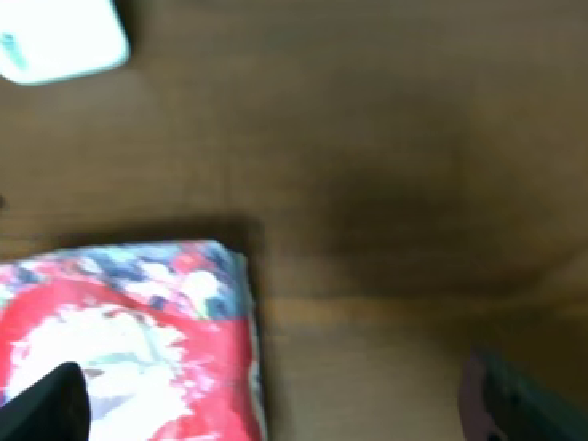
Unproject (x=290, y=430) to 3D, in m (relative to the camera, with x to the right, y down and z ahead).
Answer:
(-0.002, 0.108, 0.267)

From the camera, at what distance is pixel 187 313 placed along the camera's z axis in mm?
231

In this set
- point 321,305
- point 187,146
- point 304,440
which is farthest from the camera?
point 187,146

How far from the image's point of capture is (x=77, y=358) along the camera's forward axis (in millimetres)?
216

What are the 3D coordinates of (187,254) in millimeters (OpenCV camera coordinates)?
(-50, 16, 242)

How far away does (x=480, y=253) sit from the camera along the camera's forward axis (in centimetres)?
29.6

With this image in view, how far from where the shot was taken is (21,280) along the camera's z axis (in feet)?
0.781

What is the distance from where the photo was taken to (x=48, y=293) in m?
0.232

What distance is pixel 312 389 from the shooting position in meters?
0.274

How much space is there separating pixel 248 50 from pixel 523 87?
178 millimetres

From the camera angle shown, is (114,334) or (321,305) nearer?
(114,334)

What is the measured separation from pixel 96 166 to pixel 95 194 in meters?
0.019

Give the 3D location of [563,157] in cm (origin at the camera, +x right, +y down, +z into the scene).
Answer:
(15.8, -3.7, 31.5)

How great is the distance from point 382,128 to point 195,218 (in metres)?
0.128

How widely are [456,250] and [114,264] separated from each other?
0.185 m

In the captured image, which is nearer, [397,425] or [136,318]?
[136,318]

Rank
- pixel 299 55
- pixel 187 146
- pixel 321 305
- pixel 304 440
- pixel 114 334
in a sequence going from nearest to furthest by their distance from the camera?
pixel 114 334 < pixel 304 440 < pixel 321 305 < pixel 187 146 < pixel 299 55

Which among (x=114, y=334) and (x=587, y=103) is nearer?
(x=114, y=334)

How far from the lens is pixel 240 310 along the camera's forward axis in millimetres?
243

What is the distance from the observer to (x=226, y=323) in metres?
0.234

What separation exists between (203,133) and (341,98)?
9.1 cm

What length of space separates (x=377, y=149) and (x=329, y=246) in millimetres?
69

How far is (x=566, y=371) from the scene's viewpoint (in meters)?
0.274
